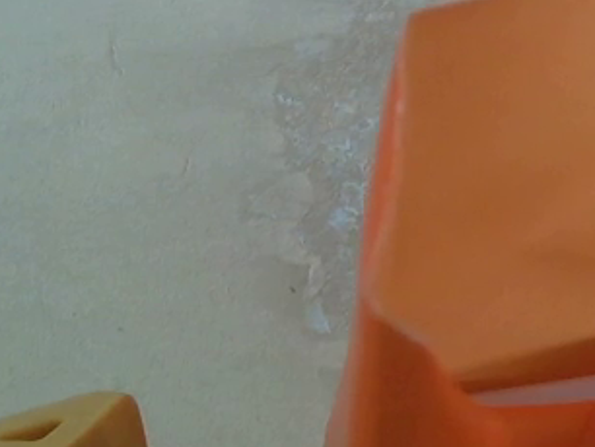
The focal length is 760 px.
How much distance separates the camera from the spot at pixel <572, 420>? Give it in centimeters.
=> 10.3
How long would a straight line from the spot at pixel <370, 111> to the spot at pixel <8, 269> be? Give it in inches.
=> 5.5
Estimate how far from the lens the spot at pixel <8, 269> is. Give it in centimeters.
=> 27.7
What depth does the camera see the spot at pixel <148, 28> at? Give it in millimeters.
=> 327
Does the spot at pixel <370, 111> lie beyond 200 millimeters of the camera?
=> yep
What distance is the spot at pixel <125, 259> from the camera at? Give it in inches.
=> 10.9
